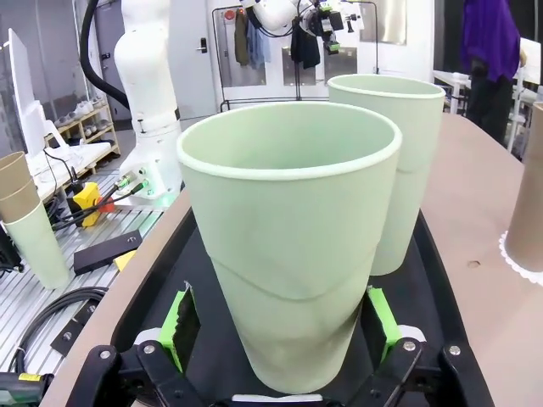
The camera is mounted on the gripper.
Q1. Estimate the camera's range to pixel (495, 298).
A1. That's 8.5 inches.

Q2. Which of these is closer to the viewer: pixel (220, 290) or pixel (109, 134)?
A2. Going with pixel (220, 290).

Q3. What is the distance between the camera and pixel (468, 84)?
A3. Depth: 84.5 inches.

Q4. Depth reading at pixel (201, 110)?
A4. The camera is 156.2 inches from pixel (201, 110).

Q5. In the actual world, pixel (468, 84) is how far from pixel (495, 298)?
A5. Around 107.4 inches.

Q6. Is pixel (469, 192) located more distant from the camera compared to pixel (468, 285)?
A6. yep

